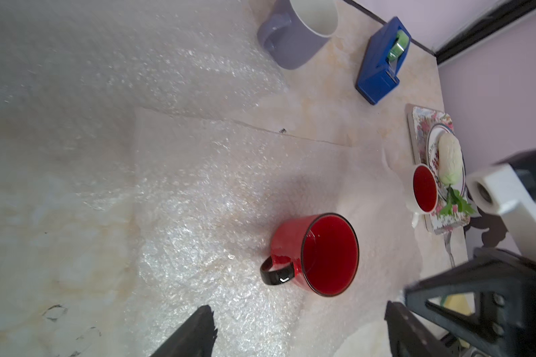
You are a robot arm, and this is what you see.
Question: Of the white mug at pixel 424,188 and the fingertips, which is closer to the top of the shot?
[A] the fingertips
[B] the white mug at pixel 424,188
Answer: [B] the white mug at pixel 424,188

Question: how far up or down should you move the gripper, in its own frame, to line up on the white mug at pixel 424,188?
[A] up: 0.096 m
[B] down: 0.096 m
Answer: [B] down: 0.096 m

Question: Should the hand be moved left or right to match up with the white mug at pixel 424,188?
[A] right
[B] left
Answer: [A] right

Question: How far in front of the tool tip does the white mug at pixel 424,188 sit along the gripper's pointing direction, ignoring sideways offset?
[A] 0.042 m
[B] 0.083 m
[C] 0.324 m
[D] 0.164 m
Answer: [C] 0.324 m

